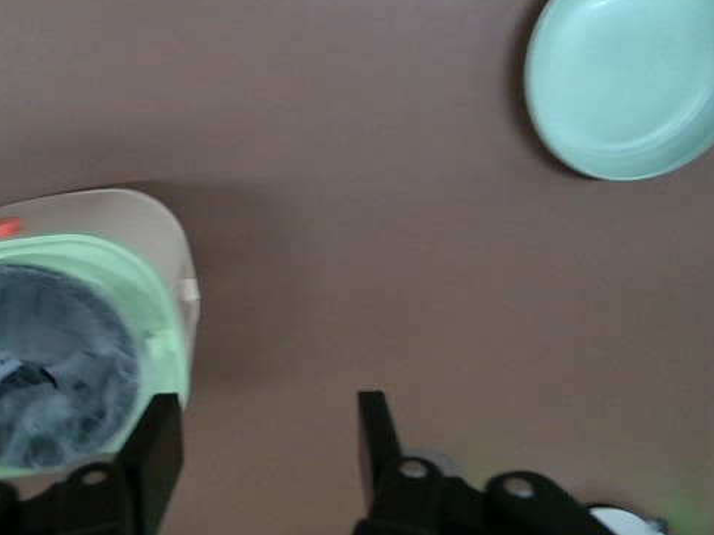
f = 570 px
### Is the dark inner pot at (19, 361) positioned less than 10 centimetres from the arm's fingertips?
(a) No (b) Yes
(a)

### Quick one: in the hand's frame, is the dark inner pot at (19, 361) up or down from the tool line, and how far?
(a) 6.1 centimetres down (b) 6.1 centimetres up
(a)

